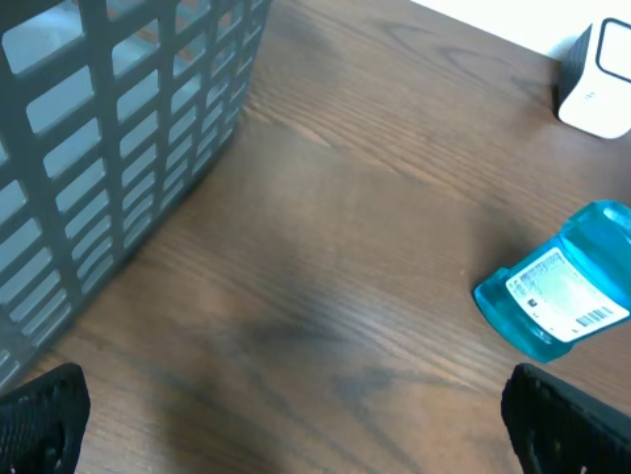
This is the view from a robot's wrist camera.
(1) Is the bottle at (611,271) less than 60 cm from the gripper's fingertips?
Solution: Yes
